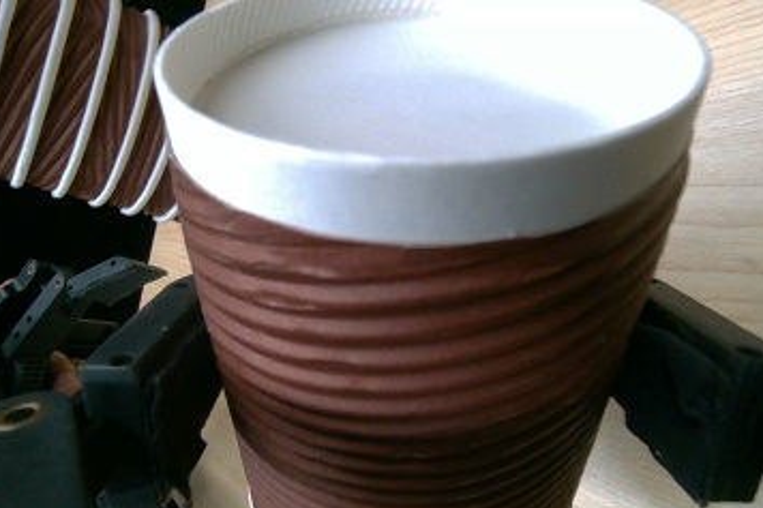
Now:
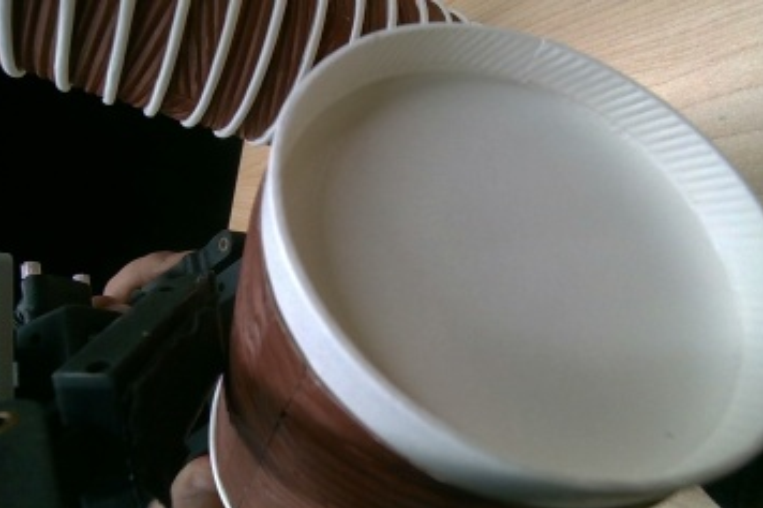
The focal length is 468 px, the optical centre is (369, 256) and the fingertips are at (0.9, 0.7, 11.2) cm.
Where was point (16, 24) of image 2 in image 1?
out of view
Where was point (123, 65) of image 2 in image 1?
[32, 159]
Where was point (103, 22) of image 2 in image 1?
[15, 126]
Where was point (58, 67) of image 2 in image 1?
out of view
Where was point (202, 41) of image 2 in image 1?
[107, 142]
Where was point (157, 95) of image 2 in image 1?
[65, 180]
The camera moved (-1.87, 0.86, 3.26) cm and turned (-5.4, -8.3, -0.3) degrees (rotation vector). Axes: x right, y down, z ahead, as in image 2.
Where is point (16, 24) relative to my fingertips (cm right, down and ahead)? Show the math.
Same point in image 1: out of view, so can't triangulate
Depth by eye ≈ 13.4 cm
Right of the camera ≈ -10.3 cm
Down from the camera ≈ -6.7 cm
From the fingertips = (right, down, depth) − fingertips = (-10.3, -6.7, 13.4) − (0.9, 0.7, 11.2) = (-11.2, -7.4, 2.2) cm
Between the fingers? no
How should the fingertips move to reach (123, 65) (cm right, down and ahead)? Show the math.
Same point in image 1: (32, 159)
Lens distortion: small
Corrected for the turn = (32, 159) rotated by (5.4, 8.3, 0.3) degrees = (120, 121)
Shift in y = 121 − 65 = 56 px
Pixels from centre = 121 − 256 = -135 px
Depth = (focal length × move down − pixels from centre × move ahead) ÷ shift = (468 × 0.86 − (-135) × 3.26) ÷ 56 = (402.48 − (-440.1)) ÷ 56 = 842.58 ÷ 56 = 15.0 cm
Right of the camera = (x − centre x) × depth ÷ focal length = (123 − 369) × 15.0 ÷ 468 = -7.9 cm
Down from the camera = (y − centre y) × depth ÷ focal length = (65 − 256) × 15.0 ÷ 468 = -6.1 cm
From the fingertips = (right, down, depth) − fingertips = (-7.9, -6.1, 15.0) − (0.9, 0.7, 11.2) = (-8.8, -6.8, 3.8) cm
Between the fingers? no
